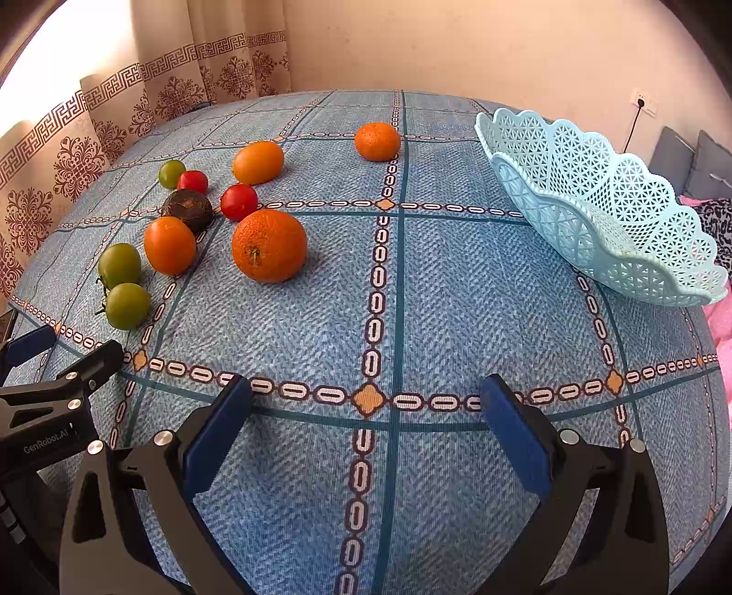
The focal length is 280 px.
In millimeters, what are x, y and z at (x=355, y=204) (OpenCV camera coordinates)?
(-5, -65, 184)

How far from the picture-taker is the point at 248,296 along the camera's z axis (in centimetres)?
14.2

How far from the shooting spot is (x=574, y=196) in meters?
0.19

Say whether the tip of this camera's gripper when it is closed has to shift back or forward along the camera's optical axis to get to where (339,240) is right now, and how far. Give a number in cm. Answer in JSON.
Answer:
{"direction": "forward", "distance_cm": 3.4}

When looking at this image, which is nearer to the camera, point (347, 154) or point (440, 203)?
point (440, 203)

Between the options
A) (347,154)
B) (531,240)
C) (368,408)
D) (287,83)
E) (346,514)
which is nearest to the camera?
(346,514)

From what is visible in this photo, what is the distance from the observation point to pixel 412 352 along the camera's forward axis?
0.394ft

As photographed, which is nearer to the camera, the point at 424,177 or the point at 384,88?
the point at 424,177

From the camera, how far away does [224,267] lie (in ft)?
0.51

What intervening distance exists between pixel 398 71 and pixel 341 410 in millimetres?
1152

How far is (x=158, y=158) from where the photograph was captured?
10.76 inches

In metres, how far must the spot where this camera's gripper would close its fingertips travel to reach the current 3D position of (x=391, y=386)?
0.02

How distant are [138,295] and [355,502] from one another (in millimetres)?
154

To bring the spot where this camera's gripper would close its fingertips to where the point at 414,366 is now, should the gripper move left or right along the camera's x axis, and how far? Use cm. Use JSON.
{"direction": "right", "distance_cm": 2.1}

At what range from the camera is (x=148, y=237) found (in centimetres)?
13.3

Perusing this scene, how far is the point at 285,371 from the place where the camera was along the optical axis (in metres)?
0.12

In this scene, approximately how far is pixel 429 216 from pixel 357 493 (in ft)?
0.53

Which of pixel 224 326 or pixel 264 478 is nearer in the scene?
pixel 264 478

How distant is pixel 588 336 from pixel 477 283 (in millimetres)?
71

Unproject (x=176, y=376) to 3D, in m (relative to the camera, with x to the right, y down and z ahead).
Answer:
(-0.092, 0.038, 0.113)

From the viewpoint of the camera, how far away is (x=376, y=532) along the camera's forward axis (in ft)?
0.25

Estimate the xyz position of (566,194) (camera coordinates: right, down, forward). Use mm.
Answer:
(181, -95, 190)

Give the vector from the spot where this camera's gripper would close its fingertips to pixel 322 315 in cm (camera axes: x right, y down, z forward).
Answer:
(-2.0, -3.0, 0.4)

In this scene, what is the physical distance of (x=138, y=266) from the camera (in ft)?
0.48

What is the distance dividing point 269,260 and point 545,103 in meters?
1.24

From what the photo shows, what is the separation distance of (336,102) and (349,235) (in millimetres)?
323

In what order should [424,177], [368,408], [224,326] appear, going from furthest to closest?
[424,177]
[224,326]
[368,408]
